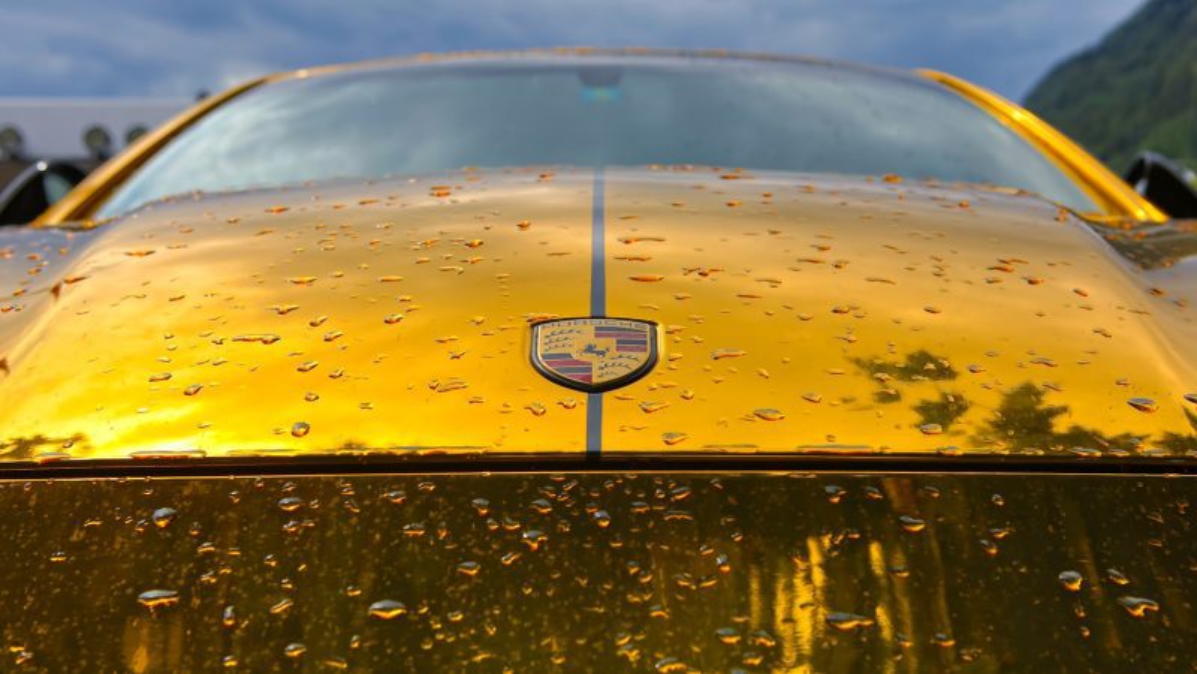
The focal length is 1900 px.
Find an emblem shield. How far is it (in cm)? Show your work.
Position in the image: (594, 352)
Edge pixels: (531, 354), (656, 351)
Apparent size = sqrt((656 - 531)**2 + (354 - 351)**2) = 125 px
True size ~ 5.0 cm
Distance from the camera = focal length * true size / apparent size = 1900 * 5.0 / 125 = 76.0 cm
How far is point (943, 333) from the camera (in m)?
0.796
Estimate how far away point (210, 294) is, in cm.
83.4
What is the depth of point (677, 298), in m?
0.807
